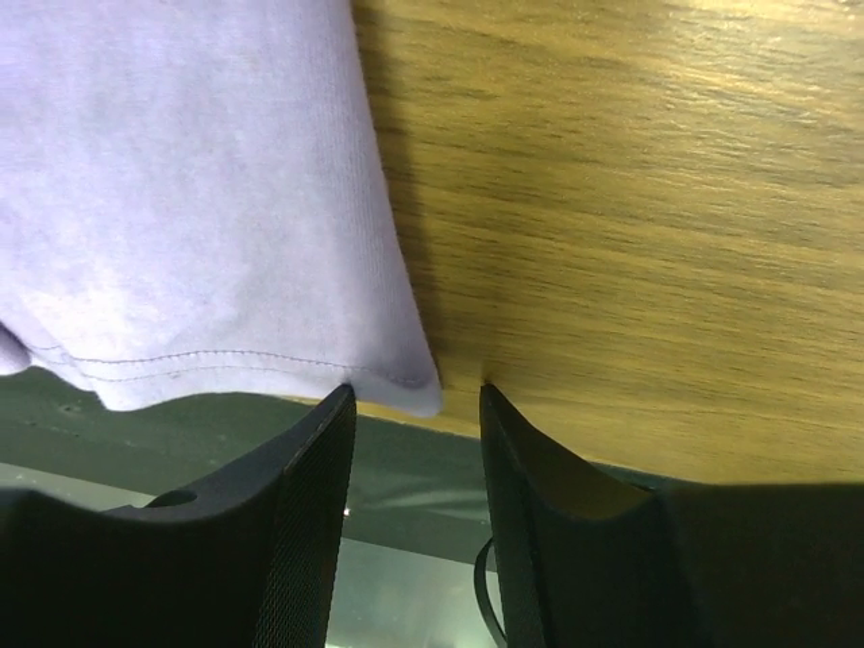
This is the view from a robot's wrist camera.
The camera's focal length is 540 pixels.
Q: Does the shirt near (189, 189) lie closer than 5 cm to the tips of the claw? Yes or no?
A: No.
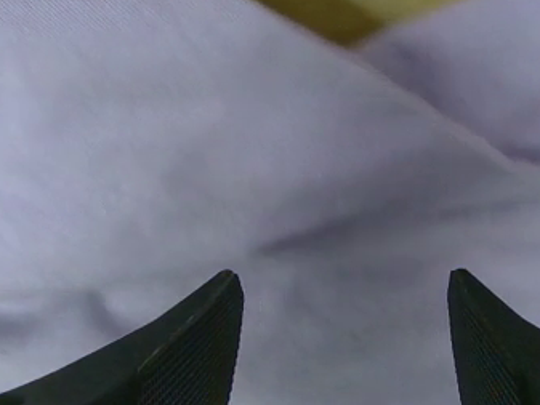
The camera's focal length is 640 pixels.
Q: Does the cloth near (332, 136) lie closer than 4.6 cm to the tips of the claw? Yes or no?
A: Yes.
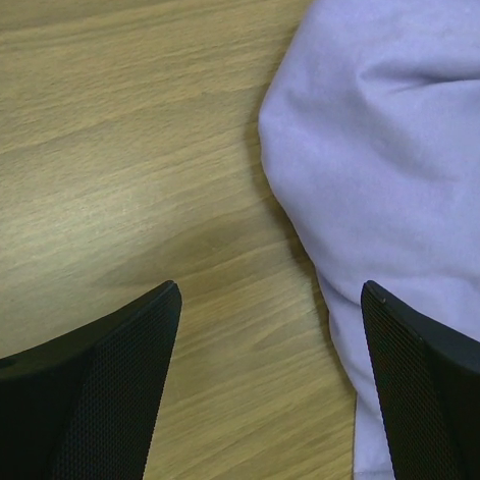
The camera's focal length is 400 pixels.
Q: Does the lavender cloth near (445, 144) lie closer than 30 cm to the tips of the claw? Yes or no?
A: Yes.
